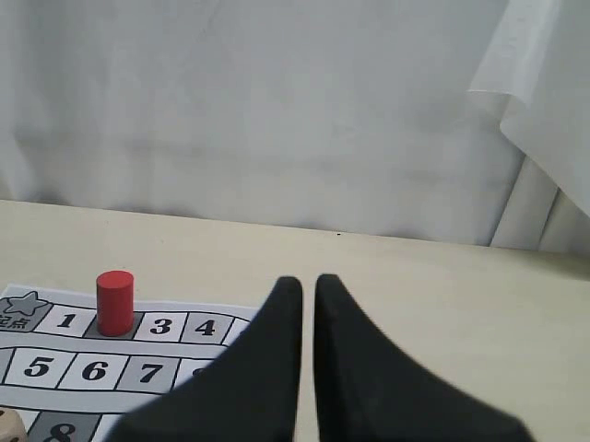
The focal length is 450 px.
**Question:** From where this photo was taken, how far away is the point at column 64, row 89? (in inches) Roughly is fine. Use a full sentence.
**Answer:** From the viewpoint of this photo, the point at column 64, row 89 is 26 in away.

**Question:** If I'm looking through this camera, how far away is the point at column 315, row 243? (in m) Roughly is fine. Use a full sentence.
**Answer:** From where the picture was taken, the point at column 315, row 243 is about 0.70 m away.

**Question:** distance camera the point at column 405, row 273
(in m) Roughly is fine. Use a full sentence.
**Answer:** In camera coordinates, the point at column 405, row 273 has a depth of 0.65 m.

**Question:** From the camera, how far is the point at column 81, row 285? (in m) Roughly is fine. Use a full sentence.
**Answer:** Along the camera's viewing axis, the point at column 81, row 285 is 0.52 m out.

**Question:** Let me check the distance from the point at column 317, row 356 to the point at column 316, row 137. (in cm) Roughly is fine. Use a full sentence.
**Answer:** Going straight from the point at column 317, row 356 to the point at column 316, row 137 covers 60 cm.

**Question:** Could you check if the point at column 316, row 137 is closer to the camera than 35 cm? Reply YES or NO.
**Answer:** NO

